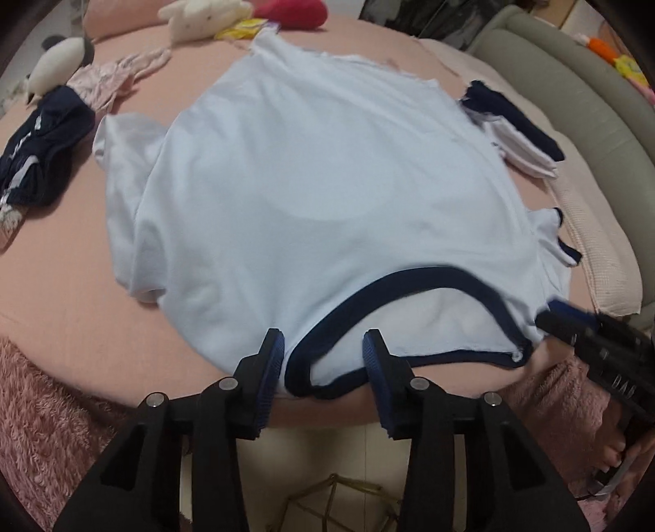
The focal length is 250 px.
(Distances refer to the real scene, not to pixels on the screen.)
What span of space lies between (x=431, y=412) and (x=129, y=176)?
204mm

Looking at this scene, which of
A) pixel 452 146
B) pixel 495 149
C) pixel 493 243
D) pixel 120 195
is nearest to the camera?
pixel 120 195

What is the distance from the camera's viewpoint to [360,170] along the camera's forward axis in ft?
0.564

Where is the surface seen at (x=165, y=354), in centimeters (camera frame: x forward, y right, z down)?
(11.3, -8.4, 4.4)

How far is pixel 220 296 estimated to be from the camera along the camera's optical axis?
0.400 ft

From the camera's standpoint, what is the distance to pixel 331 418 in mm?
120

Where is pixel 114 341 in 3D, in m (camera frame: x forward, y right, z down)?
(0.105, -0.118, 0.039)

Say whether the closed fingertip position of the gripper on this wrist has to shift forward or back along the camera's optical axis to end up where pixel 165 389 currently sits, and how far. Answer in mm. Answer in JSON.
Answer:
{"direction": "back", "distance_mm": 25}

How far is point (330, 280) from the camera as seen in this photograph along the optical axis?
13.4 centimetres

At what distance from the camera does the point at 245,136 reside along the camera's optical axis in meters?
0.162

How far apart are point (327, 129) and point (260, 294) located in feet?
0.478

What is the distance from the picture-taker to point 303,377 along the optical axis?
113 millimetres

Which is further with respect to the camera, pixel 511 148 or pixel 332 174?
pixel 511 148

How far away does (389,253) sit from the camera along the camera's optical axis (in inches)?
5.81

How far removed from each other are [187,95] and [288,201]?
21.7cm

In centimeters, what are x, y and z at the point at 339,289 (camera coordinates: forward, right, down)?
(13.2, 0.9, 0.9)

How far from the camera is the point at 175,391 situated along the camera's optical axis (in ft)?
0.351

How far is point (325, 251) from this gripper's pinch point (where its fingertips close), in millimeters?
47

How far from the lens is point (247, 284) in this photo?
126 mm

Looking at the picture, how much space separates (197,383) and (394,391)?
0.322ft

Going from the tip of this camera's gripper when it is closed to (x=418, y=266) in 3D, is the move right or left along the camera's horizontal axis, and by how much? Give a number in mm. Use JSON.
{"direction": "right", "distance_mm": 59}

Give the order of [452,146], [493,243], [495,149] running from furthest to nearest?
[495,149] > [452,146] > [493,243]

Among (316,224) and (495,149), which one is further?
(495,149)

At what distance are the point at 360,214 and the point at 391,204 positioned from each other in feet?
0.089

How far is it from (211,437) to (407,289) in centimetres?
12.0

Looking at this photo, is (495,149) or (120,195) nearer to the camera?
(120,195)

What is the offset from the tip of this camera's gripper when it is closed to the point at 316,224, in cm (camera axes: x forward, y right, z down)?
(1.4, -0.3, -6.2)
